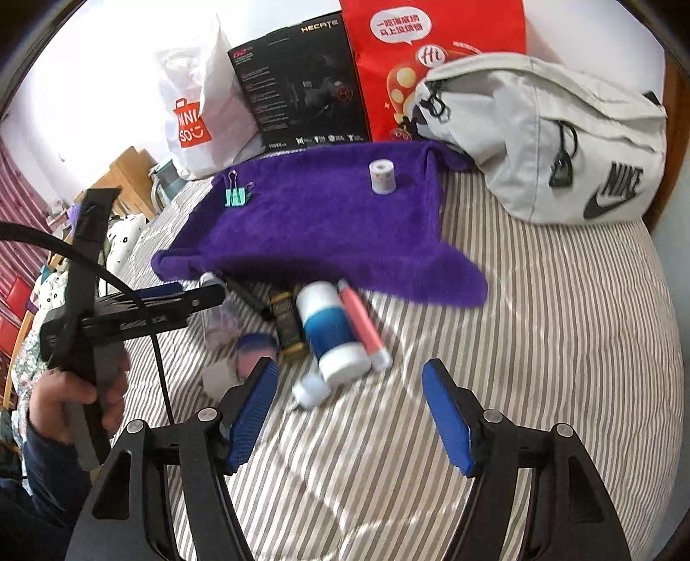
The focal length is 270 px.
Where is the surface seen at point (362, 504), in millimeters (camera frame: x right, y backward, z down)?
(8, -141, 146)

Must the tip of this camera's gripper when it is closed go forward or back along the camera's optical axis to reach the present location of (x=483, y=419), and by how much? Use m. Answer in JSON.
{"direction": "back", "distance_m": 0.059}

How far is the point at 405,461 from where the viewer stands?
15.4 cm

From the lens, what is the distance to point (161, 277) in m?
0.307

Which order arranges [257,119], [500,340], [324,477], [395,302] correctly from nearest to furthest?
1. [324,477]
2. [500,340]
3. [395,302]
4. [257,119]

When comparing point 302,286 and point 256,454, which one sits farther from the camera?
point 302,286

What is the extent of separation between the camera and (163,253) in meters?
0.282

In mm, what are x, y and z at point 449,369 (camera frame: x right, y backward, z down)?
(74, -184, 57)

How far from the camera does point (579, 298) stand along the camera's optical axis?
0.182 m

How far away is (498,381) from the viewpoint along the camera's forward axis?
0.553 ft

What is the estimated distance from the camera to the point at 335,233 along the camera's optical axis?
279 millimetres

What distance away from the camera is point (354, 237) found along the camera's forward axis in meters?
0.270

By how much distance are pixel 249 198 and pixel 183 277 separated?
0.155m

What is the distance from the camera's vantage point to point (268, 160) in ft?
1.192

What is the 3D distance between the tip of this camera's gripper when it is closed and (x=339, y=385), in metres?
0.075

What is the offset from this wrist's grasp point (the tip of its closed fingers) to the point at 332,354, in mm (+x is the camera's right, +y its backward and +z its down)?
(-13, -47, 5)

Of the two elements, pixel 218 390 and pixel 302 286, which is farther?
pixel 302 286

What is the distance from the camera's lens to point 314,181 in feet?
1.142

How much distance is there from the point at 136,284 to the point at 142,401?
22.5 cm

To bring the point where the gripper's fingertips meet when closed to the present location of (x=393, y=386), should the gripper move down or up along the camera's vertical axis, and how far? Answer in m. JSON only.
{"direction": "down", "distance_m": 0.032}

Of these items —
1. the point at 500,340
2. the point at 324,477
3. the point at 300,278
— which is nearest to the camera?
the point at 324,477

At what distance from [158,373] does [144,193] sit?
845 millimetres

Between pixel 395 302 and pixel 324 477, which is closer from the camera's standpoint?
pixel 324 477

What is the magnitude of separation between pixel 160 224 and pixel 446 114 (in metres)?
0.534

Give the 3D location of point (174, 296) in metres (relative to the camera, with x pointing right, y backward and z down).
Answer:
(-0.130, -0.165, 0.002)

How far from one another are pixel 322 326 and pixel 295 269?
7.1cm

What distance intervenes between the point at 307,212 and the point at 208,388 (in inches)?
8.88
